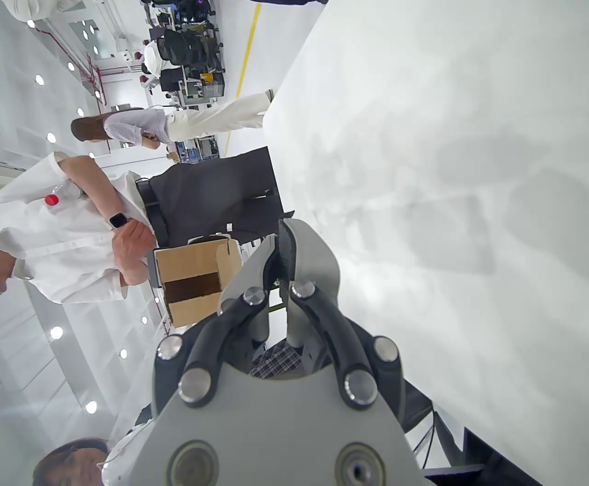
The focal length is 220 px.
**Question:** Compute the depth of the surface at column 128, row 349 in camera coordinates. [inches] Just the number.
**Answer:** 175.6

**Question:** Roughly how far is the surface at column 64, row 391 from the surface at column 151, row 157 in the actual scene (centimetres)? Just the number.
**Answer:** 452.1

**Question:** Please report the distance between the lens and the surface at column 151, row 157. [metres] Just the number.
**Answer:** 4.622

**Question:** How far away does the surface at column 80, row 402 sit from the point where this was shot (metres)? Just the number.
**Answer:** 3.331

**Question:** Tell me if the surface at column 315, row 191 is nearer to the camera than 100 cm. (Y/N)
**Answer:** Y

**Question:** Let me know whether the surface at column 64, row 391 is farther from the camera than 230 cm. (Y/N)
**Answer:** Y

